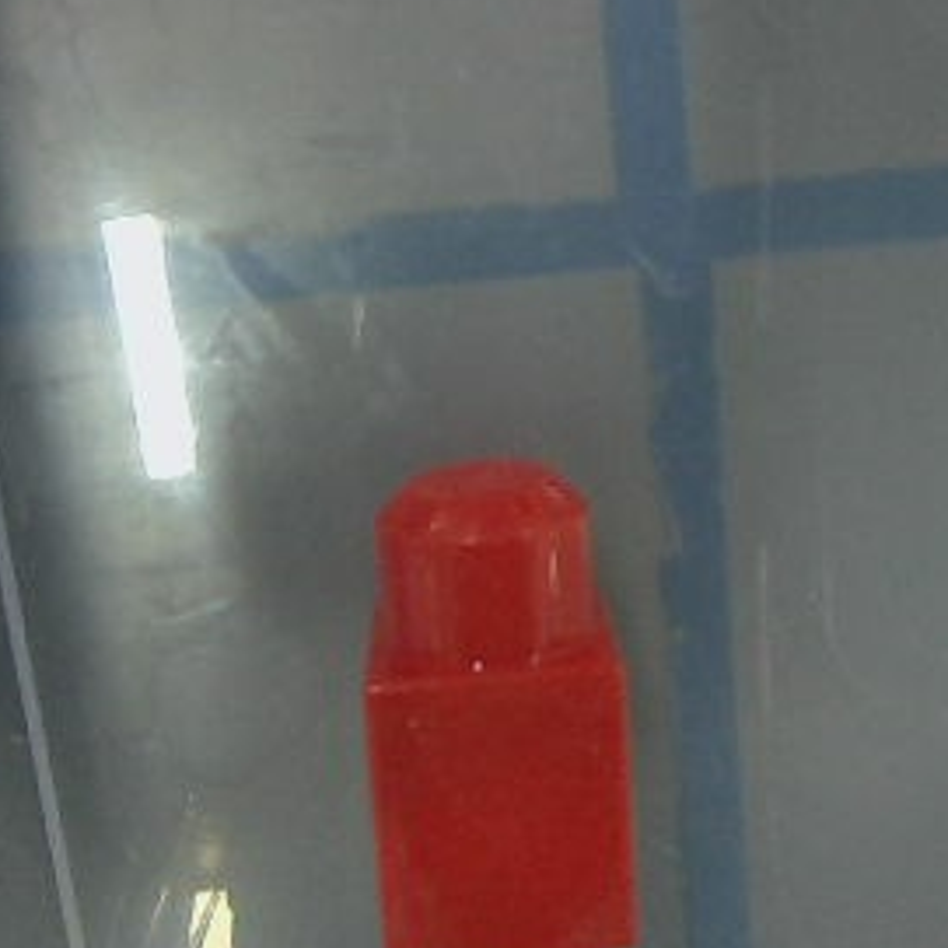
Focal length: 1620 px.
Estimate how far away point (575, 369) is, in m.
0.22
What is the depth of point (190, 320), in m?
0.21
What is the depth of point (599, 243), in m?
0.22
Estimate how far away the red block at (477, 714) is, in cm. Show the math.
Actual span ≈ 3.0 cm
Endpoints: (368, 721), (622, 705)
Apparent span = √((622 − 368)² + (721 − 705)²) = 255 px
Distance from the camera = focal length × actual span / apparent span = 1620 × 3.0 / 255 = 19.1 cm
